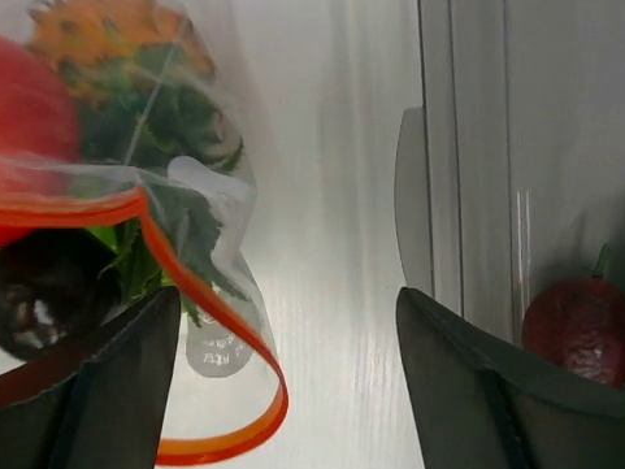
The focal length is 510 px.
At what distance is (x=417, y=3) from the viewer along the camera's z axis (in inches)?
12.04

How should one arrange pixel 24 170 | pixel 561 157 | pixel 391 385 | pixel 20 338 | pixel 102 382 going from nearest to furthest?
pixel 102 382
pixel 24 170
pixel 20 338
pixel 561 157
pixel 391 385

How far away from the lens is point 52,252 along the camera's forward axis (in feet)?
0.705

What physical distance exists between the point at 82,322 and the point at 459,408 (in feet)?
0.584

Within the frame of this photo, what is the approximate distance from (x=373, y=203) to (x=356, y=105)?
0.061 m

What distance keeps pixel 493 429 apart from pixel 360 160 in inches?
9.91

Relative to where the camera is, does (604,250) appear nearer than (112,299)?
No

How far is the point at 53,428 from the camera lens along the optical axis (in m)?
0.070

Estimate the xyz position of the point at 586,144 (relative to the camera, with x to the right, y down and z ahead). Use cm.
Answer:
(16.1, -5.3, 30.3)

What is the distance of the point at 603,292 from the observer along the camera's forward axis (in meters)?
0.269

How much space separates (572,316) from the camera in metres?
0.269

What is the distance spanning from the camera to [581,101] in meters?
0.301

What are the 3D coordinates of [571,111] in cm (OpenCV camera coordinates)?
(15.2, -7.2, 30.2)

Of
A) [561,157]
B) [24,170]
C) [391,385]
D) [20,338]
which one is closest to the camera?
[24,170]

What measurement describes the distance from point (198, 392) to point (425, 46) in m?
0.270

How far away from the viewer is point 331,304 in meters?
0.331

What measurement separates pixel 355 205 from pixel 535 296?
11.7cm

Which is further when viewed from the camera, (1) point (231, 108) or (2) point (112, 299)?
(1) point (231, 108)

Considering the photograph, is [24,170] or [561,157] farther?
[561,157]

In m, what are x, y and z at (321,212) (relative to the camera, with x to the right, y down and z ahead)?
(0.006, -0.014, 0.326)

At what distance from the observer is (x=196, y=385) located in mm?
347

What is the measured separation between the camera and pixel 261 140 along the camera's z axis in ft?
1.067

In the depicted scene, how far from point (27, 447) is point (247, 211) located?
270mm
